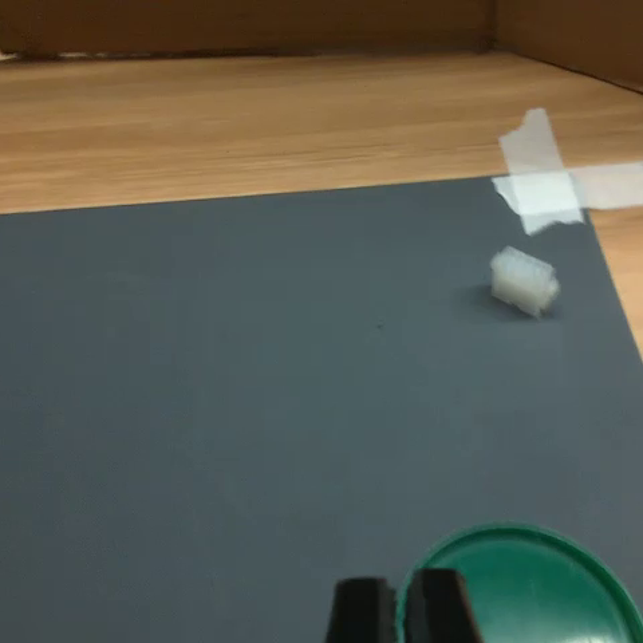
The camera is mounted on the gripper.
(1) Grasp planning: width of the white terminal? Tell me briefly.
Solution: Probably around 0.032 m.
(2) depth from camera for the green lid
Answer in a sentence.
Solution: It's roughly 0.295 m from the lens.
